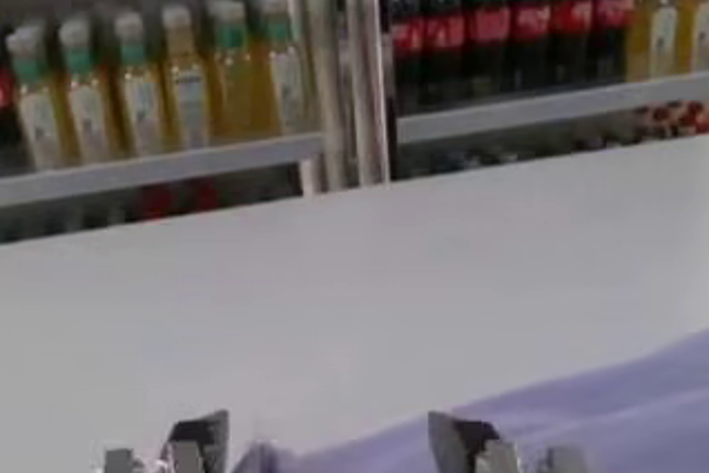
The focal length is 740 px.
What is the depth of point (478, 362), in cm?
34.3
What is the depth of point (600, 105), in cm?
118.4
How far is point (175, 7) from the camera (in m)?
1.086
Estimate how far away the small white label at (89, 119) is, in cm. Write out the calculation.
Actual span ~ 10.4 cm
Edge pixels: (84, 88), (96, 161)
Span in the image = sqrt((96 - 84)**2 + (161 - 88)**2) = 74 px
Depth = focal length * actual span / span in the image = 740 * 10.4 / 74 = 104.0 cm
